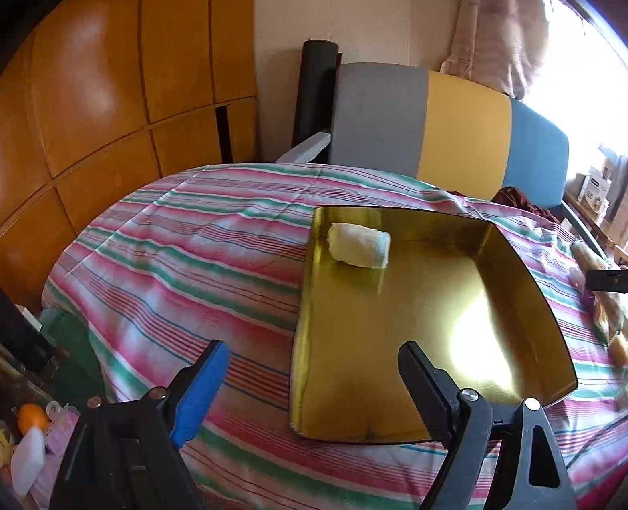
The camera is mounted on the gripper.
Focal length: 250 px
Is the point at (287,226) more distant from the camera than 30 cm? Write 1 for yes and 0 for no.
1
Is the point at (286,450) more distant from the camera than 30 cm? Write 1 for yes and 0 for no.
0
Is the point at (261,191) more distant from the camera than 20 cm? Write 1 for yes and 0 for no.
1
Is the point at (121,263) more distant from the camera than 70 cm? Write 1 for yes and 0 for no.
0
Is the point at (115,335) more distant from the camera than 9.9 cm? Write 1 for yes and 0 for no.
1
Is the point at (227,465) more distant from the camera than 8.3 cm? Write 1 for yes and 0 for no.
1
